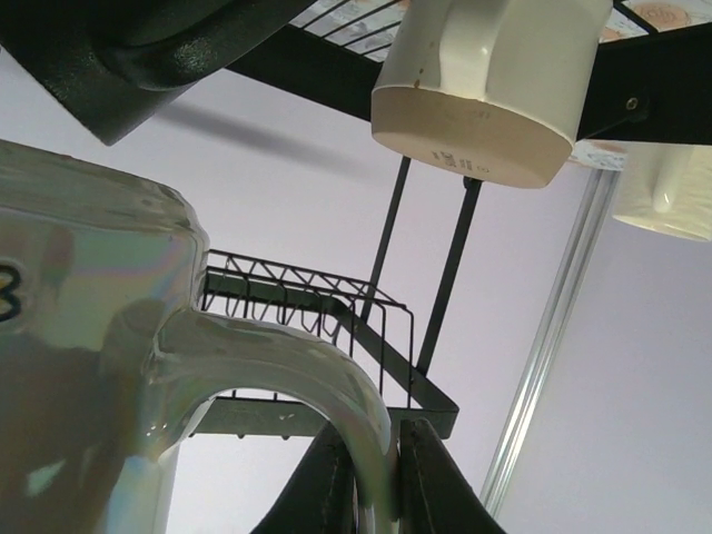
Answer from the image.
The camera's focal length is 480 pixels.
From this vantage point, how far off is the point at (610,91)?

22.9 cm

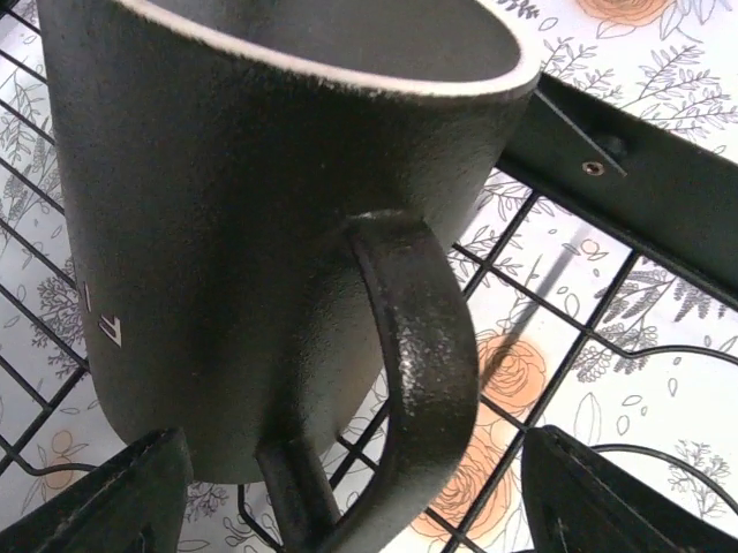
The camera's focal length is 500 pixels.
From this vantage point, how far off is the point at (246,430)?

10.7 cm

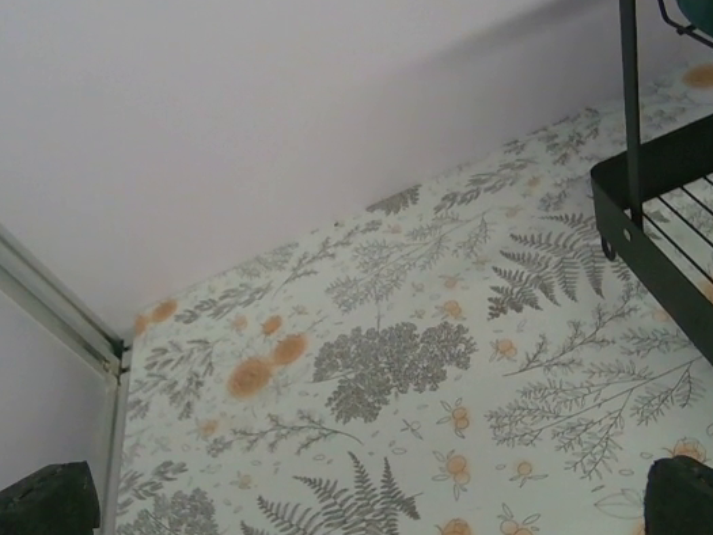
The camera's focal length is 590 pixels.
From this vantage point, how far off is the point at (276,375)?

48.4 cm

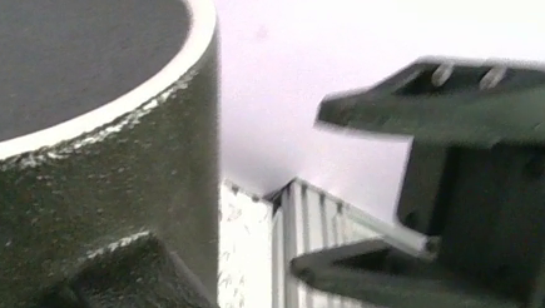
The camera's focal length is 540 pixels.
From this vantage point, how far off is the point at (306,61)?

58.8 cm

